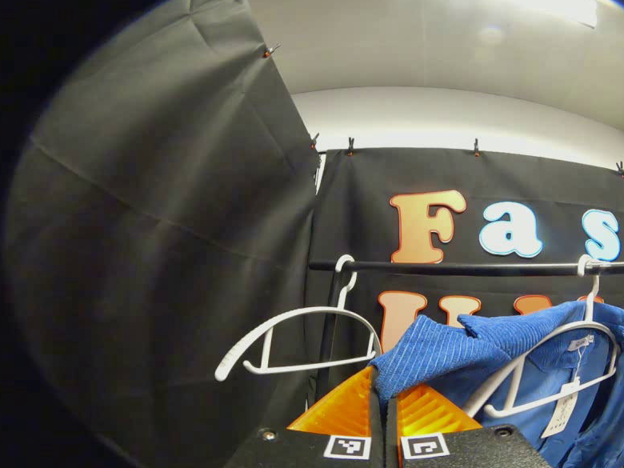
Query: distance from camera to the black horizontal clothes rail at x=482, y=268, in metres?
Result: 0.25m
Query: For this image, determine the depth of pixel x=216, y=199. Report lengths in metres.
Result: 0.55m
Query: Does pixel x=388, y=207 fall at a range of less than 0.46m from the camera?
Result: no
